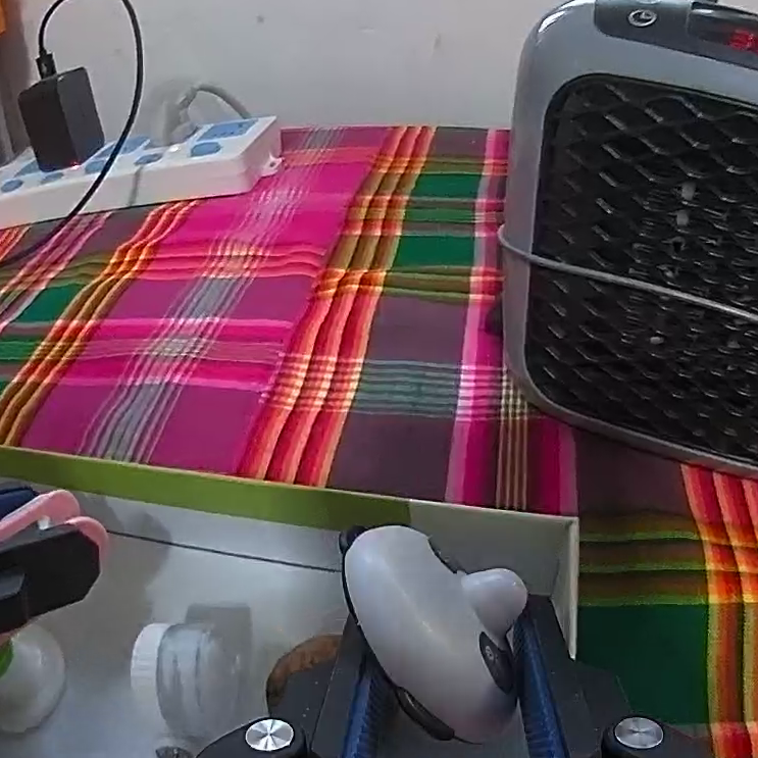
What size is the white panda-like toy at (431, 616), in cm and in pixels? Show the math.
Actual size ≈ 3.0 cm
Edge pixels: (422, 727), (437, 553)
Size in the image = √((437 - 422)² + (727 - 553)²) = 175 px
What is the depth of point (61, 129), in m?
0.317
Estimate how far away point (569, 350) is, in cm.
17.1
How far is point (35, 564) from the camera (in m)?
0.112
